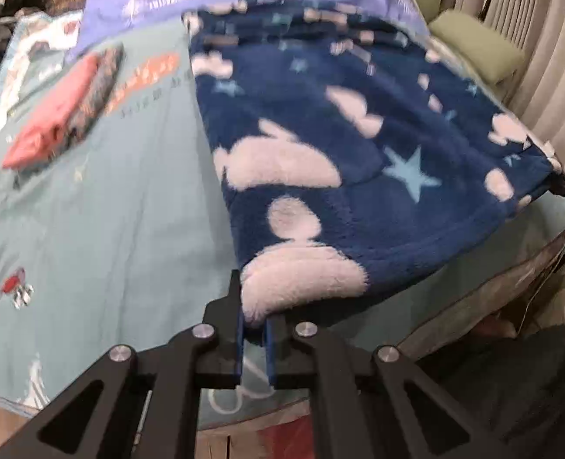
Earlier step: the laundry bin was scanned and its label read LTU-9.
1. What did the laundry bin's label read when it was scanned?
LTU-9
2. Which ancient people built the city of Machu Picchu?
Machu Picchu was built by the Inca.
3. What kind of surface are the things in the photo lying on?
A bed with a pale teal cover
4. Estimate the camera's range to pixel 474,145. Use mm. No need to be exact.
220 millimetres
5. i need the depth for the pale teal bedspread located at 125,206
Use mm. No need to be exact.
211 millimetres
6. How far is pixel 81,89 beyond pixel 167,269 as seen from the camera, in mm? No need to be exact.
138 millimetres
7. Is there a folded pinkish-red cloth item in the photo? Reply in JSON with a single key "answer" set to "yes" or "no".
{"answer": "yes"}
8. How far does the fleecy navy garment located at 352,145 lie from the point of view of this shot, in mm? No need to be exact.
192 millimetres
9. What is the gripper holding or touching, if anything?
The edge of a navy fleecy fabric item
